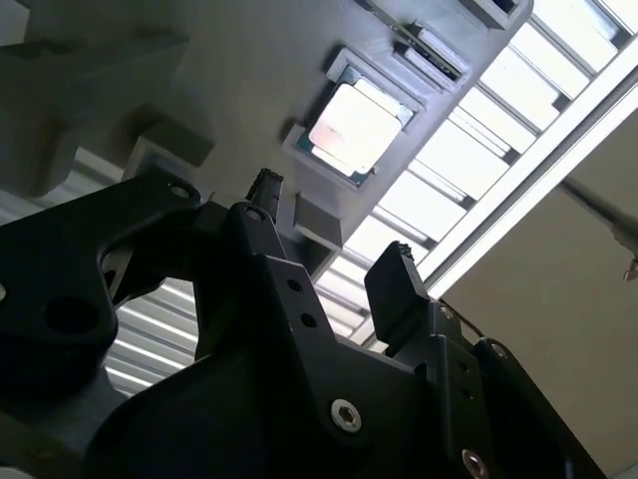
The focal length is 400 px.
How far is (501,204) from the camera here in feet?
0.91

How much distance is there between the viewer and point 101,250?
74 millimetres

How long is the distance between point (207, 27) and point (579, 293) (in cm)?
156.9

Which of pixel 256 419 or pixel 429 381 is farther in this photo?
pixel 429 381

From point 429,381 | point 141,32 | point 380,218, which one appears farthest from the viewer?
point 380,218

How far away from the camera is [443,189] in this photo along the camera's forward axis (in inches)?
10.46

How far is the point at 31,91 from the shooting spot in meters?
0.09

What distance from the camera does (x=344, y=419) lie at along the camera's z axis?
62mm

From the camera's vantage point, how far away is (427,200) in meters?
0.27

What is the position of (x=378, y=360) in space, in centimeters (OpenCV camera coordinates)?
(1.3, 2.7, 8.7)

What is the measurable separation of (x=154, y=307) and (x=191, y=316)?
3.0cm

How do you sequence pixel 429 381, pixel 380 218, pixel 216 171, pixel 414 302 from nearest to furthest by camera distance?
1. pixel 429 381
2. pixel 414 302
3. pixel 216 171
4. pixel 380 218

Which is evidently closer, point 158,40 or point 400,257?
point 400,257

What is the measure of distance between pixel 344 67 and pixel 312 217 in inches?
3.44

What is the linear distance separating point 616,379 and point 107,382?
6.981 feet

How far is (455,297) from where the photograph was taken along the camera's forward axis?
139.8cm

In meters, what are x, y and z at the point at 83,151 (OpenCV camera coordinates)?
(-0.147, -0.055, 0.244)

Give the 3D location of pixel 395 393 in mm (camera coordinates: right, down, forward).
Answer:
(16, 32, 80)

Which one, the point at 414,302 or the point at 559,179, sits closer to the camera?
the point at 414,302

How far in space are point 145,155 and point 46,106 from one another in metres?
0.11

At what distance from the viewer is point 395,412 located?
76 mm

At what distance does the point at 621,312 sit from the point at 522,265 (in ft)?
1.57

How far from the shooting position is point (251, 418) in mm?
65
